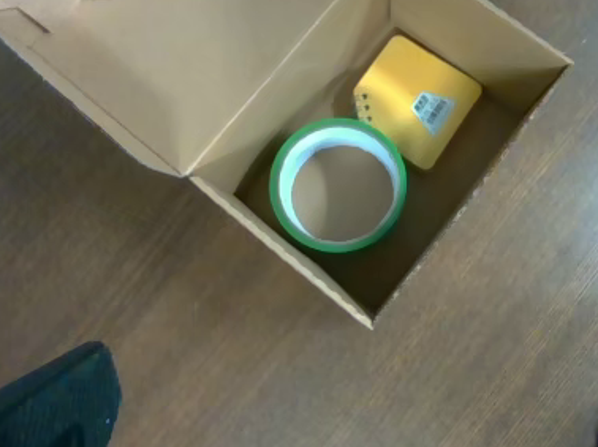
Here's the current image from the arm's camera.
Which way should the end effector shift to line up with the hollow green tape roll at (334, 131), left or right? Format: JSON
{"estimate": "left"}

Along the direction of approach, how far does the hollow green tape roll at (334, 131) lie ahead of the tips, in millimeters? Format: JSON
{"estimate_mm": 250}

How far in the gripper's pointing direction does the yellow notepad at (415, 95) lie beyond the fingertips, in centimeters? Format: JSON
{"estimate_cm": 30.1}

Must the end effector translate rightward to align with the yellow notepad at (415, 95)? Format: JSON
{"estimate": true}

